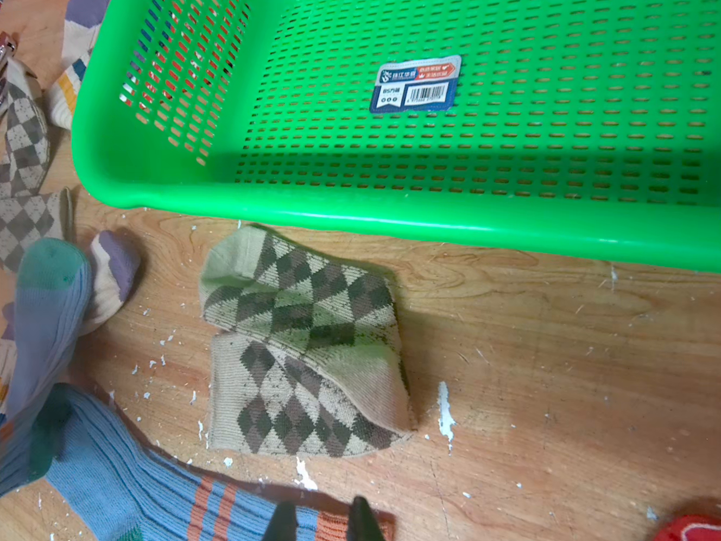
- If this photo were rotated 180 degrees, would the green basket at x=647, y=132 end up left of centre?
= yes
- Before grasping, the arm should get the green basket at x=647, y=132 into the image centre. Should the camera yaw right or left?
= right
